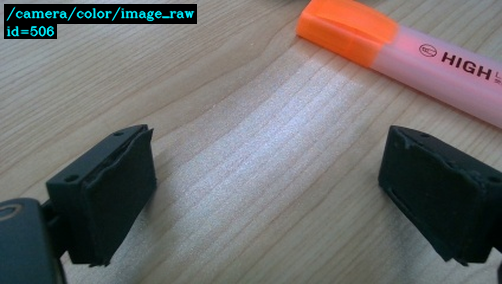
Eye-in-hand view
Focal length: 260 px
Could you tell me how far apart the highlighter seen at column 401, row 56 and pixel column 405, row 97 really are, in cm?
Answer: 1.8
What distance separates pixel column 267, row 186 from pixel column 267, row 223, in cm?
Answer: 1.3
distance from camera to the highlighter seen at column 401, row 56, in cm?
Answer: 10.9
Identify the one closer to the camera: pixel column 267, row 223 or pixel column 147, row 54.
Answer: pixel column 267, row 223
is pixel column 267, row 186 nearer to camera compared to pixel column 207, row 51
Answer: yes
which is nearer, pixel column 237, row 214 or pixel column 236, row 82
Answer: pixel column 237, row 214
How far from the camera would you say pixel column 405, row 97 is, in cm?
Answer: 11.4
